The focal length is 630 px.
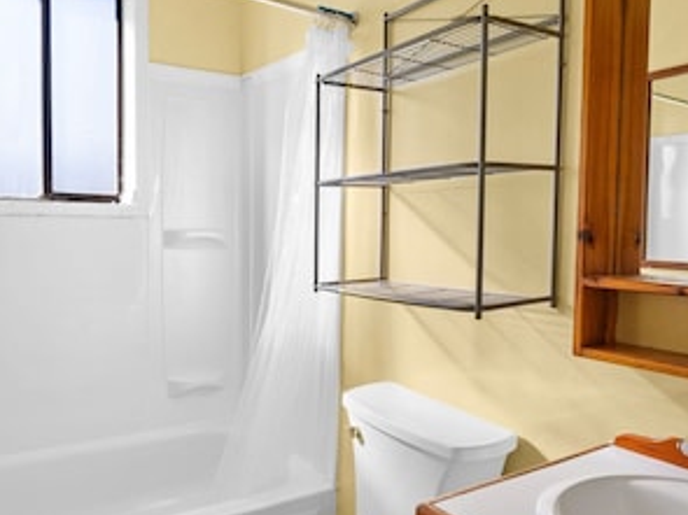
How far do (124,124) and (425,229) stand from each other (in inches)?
56.2

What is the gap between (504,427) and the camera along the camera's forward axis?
1.52 m

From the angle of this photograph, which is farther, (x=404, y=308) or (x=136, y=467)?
(x=136, y=467)

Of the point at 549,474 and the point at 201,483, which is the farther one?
the point at 201,483

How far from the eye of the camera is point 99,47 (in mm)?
2563

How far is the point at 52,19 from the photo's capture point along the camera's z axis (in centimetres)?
247

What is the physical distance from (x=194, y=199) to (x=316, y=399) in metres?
1.07

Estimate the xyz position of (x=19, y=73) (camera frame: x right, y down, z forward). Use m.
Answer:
(-1.27, -0.72, 2.42)

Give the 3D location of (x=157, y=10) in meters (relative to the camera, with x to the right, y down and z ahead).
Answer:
(-0.76, -0.99, 2.51)

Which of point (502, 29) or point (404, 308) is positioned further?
point (404, 308)

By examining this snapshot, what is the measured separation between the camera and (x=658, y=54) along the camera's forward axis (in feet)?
4.01

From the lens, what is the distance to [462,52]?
5.40ft

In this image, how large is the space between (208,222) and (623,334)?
1.83m

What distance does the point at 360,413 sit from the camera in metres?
1.58

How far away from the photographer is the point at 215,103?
8.74ft

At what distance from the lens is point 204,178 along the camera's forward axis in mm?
2660

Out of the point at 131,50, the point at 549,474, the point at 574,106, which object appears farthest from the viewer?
the point at 131,50

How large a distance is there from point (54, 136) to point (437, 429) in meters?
1.92

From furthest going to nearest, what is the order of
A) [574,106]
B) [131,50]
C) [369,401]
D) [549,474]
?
[131,50] → [369,401] → [574,106] → [549,474]

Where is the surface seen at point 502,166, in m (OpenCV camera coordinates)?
(0.33, -0.19, 1.36)

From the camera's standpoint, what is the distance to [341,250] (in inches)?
81.3

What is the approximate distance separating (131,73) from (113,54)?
19 centimetres

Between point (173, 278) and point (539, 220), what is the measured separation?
165cm
